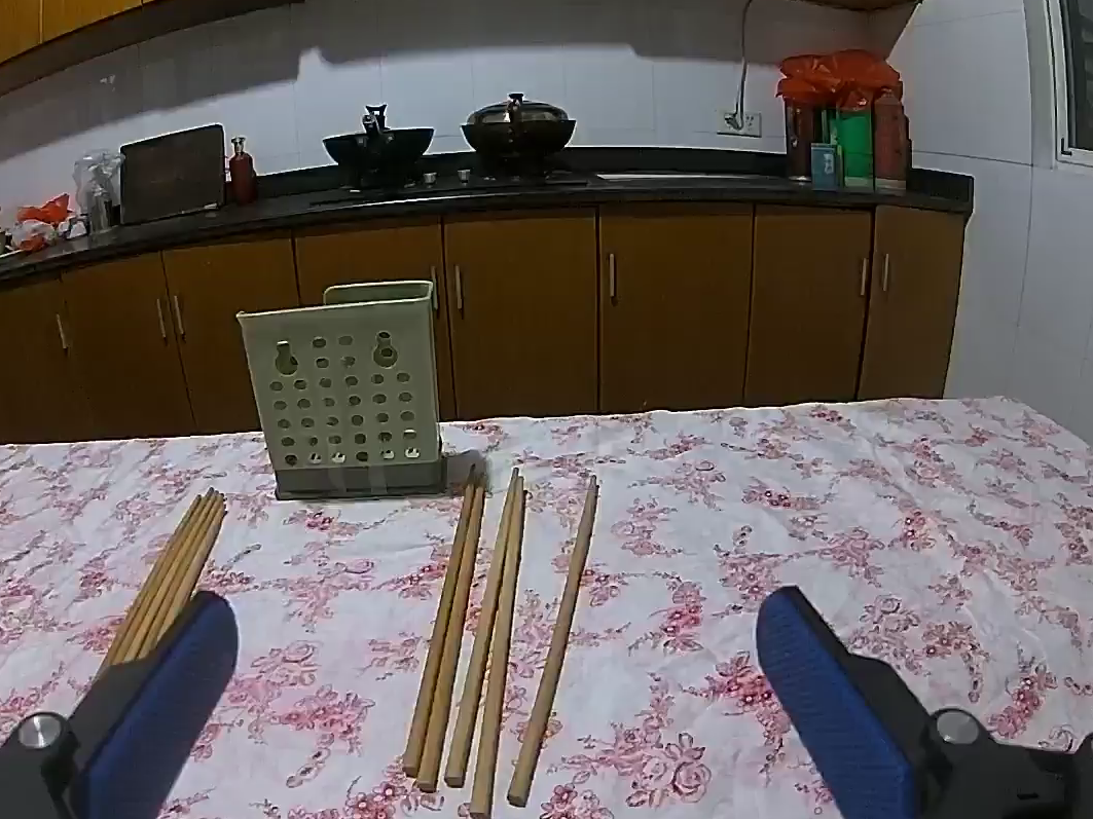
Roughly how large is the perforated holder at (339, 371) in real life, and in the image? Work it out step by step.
Actual size ≈ 15.6 cm
Opposite edges: (334, 287), (347, 495)
Apparent size = sqrt((347 - 334)^2 + (495 - 287)^2) = 208 px
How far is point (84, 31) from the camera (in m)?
1.409
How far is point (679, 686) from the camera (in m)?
0.279
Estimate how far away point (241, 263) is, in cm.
150.8
